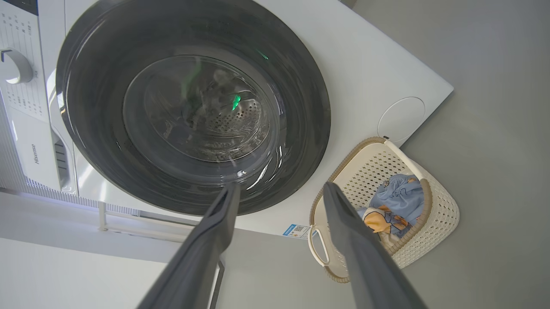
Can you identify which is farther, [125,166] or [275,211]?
[275,211]

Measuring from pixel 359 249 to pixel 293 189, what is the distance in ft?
1.390

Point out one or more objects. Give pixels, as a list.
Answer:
- control knob (15,66)

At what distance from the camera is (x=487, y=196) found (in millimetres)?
336

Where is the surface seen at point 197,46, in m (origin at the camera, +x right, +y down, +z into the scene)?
(-0.112, -0.154, 0.308)

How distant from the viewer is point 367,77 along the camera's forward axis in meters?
0.383

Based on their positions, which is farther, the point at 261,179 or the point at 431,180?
the point at 261,179

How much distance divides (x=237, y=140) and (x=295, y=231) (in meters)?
0.341

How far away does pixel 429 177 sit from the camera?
0.339 m

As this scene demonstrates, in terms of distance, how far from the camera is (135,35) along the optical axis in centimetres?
27.9

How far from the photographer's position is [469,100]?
40.5 cm

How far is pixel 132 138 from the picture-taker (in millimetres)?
414

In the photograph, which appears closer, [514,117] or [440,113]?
[514,117]

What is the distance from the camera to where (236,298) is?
1.143m

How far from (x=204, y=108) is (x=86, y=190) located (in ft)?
1.092

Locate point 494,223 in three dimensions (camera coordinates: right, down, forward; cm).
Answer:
(33.8, 11.1, 31.6)

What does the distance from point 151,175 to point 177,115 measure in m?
0.144

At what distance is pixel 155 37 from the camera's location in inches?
11.26
